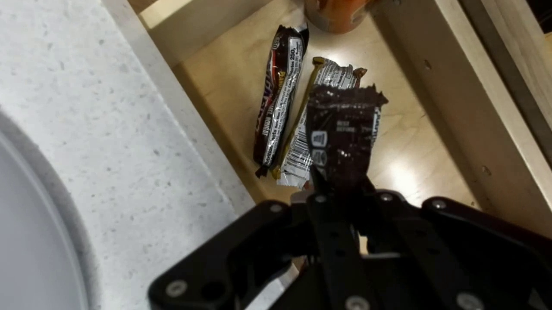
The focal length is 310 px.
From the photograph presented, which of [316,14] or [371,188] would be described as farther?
[316,14]

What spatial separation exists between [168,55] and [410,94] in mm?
218

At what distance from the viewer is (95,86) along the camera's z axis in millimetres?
154

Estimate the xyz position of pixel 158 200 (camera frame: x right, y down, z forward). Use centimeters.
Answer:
(-6.1, 2.5, 15.9)

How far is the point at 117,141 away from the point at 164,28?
10.5 cm

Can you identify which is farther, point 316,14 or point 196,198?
point 316,14

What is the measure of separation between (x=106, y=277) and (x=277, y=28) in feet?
0.779

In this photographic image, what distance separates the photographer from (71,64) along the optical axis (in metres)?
0.153

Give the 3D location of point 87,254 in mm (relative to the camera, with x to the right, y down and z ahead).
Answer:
(-101, 55, 166)

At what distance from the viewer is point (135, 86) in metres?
0.152

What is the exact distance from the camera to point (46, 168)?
162 millimetres

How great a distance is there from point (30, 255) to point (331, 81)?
0.229m

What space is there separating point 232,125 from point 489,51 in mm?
211

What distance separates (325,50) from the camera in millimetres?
290

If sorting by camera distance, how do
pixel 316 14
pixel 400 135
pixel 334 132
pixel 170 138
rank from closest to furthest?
pixel 334 132
pixel 170 138
pixel 316 14
pixel 400 135

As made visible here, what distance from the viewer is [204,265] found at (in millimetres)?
91

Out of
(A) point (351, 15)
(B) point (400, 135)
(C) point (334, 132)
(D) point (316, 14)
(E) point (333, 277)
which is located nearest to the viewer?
(E) point (333, 277)

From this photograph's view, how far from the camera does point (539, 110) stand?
18.2 centimetres

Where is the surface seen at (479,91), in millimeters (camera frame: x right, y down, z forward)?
(130, -39, 204)

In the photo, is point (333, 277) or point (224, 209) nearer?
point (333, 277)

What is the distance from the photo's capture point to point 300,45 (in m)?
0.267

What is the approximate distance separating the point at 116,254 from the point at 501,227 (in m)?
0.173

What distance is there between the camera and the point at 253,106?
30.2cm
